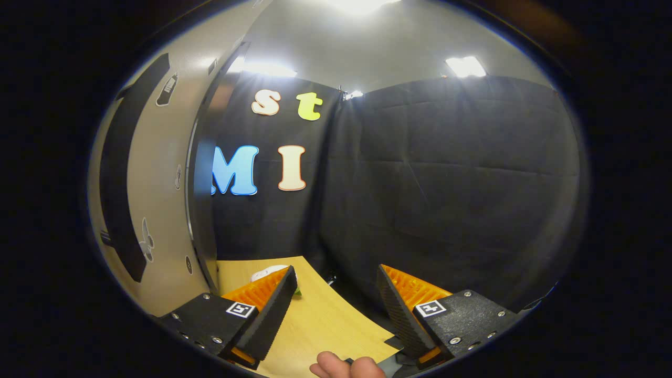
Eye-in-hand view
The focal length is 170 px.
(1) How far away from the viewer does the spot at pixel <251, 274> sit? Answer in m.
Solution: roughly 0.558 m
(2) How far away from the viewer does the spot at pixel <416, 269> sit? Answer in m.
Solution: roughly 0.667 m
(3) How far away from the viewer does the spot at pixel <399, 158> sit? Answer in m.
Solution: roughly 0.785 m
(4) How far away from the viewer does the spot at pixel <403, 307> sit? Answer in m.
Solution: roughly 0.071 m
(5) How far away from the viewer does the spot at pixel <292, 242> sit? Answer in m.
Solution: roughly 0.965 m
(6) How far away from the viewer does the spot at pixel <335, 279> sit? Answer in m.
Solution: roughly 1.059 m
